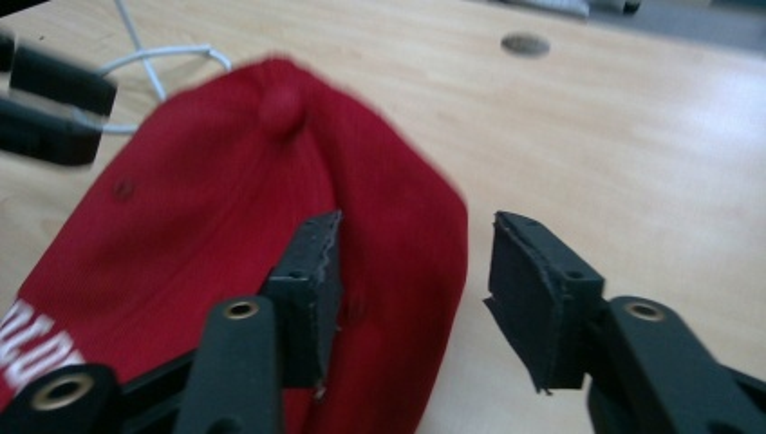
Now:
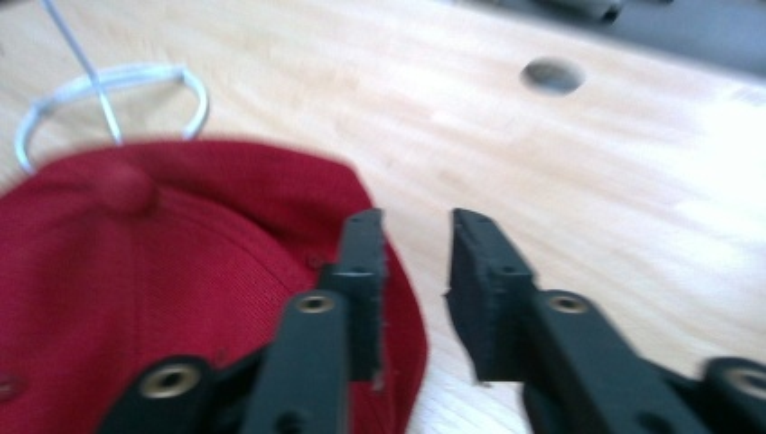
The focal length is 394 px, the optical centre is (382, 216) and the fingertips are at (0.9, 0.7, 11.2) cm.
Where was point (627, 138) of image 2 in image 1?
[592, 87]
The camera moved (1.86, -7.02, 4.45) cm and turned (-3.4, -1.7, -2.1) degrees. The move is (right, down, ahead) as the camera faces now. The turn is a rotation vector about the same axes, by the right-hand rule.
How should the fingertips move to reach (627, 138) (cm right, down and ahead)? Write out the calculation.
Same point in image 1: (592, 87)
Lens distortion: small
Without the rotation = (592, 87) rotated by (3.4, 1.7, 2.1) degrees = (617, 67)
Shift in y = 67 - 138 = -71 px
Pixels from centre = 67 - 216 = -149 px
Depth = (focal length * move down - pixels from centre * move ahead) / shift = (394 * (-7.02) - (-149) * 4.45) / (-71) = (-2765.88 - (-663.05)) / (-71) = -2102.83 / (-71) = 29.6 cm
Right of the camera: about 18.6 cm
Down from the camera: about -5.9 cm
From the fingertips = (right, down, depth) - fingertips = (18.6, -5.9, 29.6) - (0.9, 0.7, 11.2) = (17.7, -6.6, 18.4) cm
Between the fingers? no
